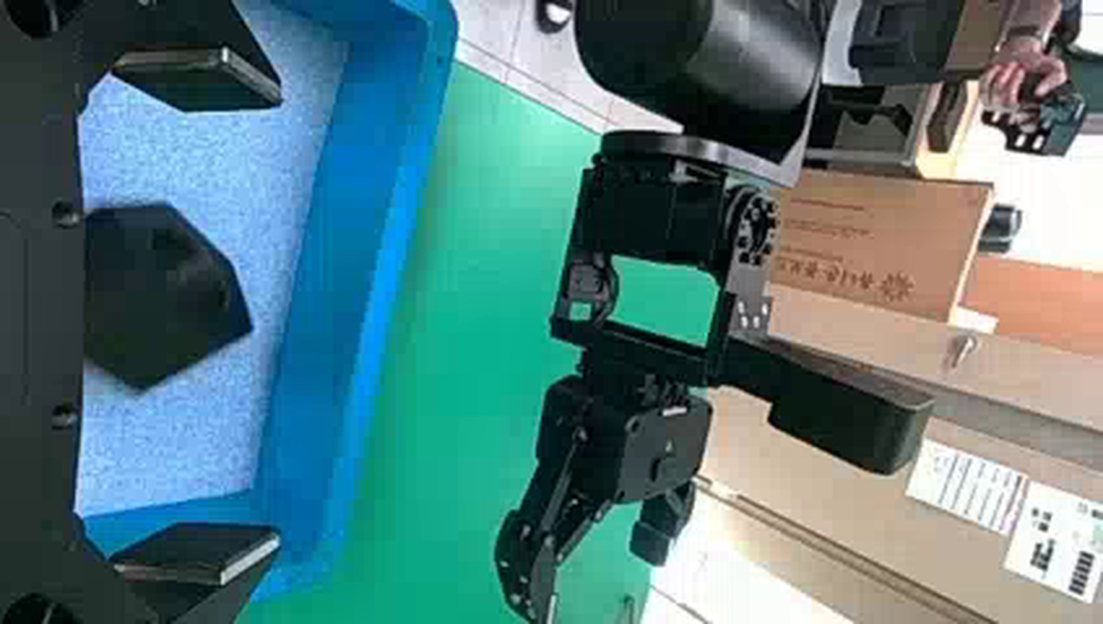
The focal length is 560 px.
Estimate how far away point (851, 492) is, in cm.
206.9
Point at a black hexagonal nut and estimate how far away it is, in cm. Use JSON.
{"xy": [139, 313], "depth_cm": 28.2}
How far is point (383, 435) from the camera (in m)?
0.509
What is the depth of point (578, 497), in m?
0.270
